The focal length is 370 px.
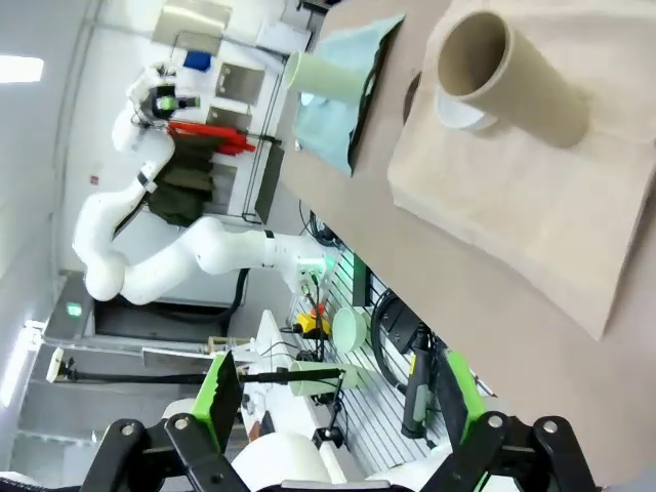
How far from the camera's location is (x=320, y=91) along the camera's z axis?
69.9 cm

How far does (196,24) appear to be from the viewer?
3152 mm

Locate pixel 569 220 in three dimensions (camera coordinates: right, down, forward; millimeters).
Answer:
(235, -34, 318)

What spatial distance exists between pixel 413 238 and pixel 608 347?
13.26 inches

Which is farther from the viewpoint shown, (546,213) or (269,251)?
(269,251)

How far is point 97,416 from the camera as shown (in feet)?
7.53

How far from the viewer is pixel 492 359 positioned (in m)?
0.40

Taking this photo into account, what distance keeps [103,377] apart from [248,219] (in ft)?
13.43

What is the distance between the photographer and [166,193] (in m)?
3.76

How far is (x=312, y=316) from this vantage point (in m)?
1.06

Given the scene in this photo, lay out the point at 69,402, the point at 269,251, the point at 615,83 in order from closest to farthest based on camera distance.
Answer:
the point at 615,83, the point at 269,251, the point at 69,402

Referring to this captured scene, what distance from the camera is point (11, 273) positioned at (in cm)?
229.4

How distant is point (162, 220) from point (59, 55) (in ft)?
7.31

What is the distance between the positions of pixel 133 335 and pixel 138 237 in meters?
1.41

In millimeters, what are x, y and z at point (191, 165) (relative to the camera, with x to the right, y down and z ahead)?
(-1580, -993, 3859)

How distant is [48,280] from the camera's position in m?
3.31

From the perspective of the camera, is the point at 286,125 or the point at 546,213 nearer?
the point at 546,213

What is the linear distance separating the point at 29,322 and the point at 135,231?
165.6 centimetres

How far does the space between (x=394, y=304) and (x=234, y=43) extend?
373.4 cm

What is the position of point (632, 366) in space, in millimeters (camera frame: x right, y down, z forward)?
(269, 100, 245)

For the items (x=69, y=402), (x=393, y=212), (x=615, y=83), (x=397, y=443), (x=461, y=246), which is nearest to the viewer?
(x=615, y=83)

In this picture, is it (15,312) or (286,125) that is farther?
(286,125)

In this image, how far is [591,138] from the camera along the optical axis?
0.976ft
